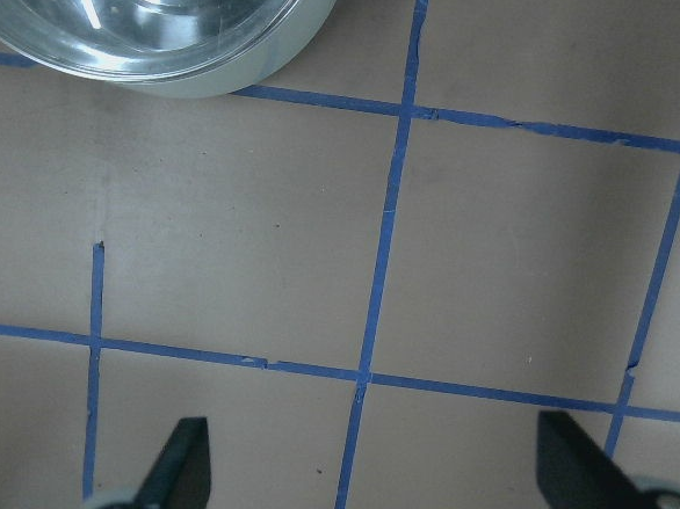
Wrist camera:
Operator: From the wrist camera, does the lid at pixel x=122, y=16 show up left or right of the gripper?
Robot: Left
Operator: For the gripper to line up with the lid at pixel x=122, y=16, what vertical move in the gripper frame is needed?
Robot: 18.3 centimeters up
